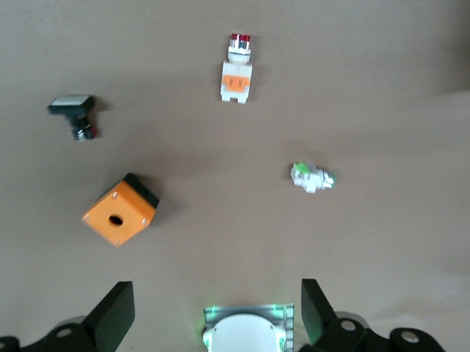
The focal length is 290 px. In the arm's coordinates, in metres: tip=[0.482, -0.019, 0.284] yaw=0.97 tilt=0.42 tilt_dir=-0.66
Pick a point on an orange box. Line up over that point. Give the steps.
Orange box: pixel (123, 212)
Where the gripper would land: (234, 125)
Error right in the picture ≈ -0.164 m
Error up in the picture ≈ -0.107 m
Picture right, in the arm's axes = (cos(yaw), sin(yaw)) = (cos(0.97), sin(0.97)) = (0.565, 0.825)
Picture up, in the arm's axes = (-sin(yaw), cos(yaw)) = (-0.825, 0.565)
Move = error right × picture right + error up × picture up = -0.164 × (0.565, 0.825) + (-0.107) × (-0.825, 0.565) = (-0.004, -0.196) m
New position = tip + move = (0.482, -0.019) + (-0.004, -0.196) = (0.478, -0.215) m
Distance to move = √((-0.004)² + (-0.196)²) = 0.196 m
Lined up already (within 0.02 m)? 0.196 ≥ 0.02, so no
